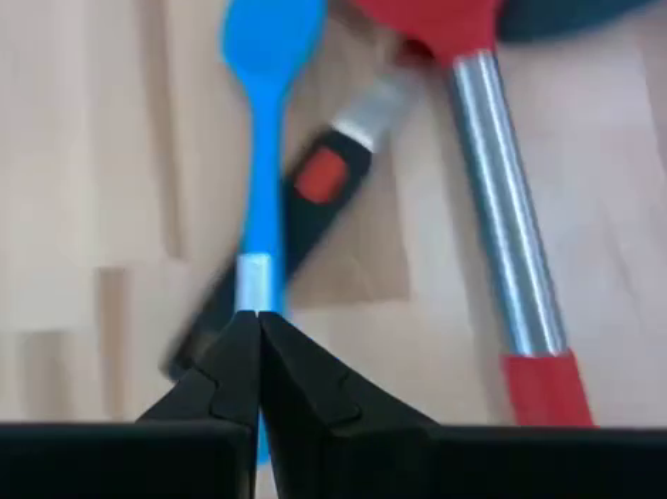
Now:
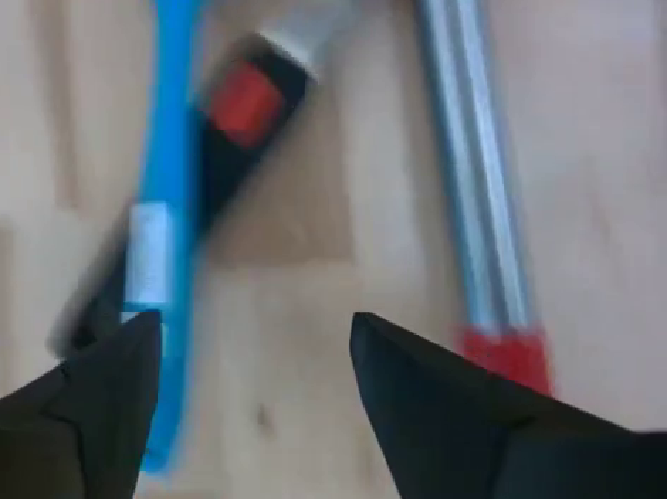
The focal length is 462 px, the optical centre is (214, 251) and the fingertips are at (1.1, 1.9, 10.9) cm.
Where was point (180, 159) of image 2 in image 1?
[271, 218]
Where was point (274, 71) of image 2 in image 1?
[344, 152]
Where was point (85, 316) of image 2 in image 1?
[186, 345]
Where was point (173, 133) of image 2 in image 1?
[267, 197]
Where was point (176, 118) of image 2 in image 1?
[268, 184]
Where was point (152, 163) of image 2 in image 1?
[250, 222]
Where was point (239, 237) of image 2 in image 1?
[316, 280]
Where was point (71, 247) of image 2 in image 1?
[176, 290]
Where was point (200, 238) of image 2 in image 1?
[287, 282]
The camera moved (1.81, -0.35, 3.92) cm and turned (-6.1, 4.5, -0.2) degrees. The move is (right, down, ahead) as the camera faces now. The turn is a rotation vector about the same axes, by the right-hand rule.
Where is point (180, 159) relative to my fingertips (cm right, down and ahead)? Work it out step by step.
Same point in image 1: (271, 218)
Lens distortion: small
Without the rotation = (271, 218) rotated by (6.1, -4.5, 0.2) degrees = (235, 168)
Shift in x = 235 - 180 = 55 px
Pixels from centre = 235 - 214 = 21 px
Depth = (focal length · move right - pixels from centre · move ahead) / shift = (462 · 1.81 - 21 · 3.92) / 55 = (836.22 - 82.32) / 55 = 753.9 / 55 = 13.7 cm
Right of the camera = (x - centre x) · depth / focal length = (180 - 214) · 13.7 / 462 = -1.0 cm
Down from the camera = (y - centre y) · depth / focal length = (159 - 251) · 13.7 / 462 = -2.7 cm
From the fingertips = (right, down, depth) - fingertips = (-1.0, -2.7, 13.7) - (1.1, 1.9, 10.9) = (-2.1, -4.6, 2.8) cm
Is that point where the fingertips would close? no
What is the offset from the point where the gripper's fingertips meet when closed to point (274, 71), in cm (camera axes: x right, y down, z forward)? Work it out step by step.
Same point in image 1: (344, 152)
Lens distortion: small
Without the rotation = (344, 152) rotated by (6.1, -4.5, 0.2) degrees = (309, 102)
Shift in x = 309 - 274 = 35 px
Pixels from centre = 309 - 214 = 95 px
Depth = (focal length · move right - pixels from centre · move ahead) / shift = (462 · 1.81 - 95 · 3.92) / 35 = (836.22 - 372.4) / 35 = 463.82 / 35 = 13.3 cm
Right of the camera = (x - centre x) · depth / focal length = (274 - 214) · 13.3 / 462 = 1.7 cm
Down from the camera = (y - centre y) · depth / focal length = (71 - 251) · 13.3 / 462 = -5.2 cm
From the fingertips = (right, down, depth) - fingertips = (1.7, -5.2, 13.3) - (1.1, 1.9, 10.9) = (0.6, -7.1, 2.4) cm
Is that point where the fingertips would close? no
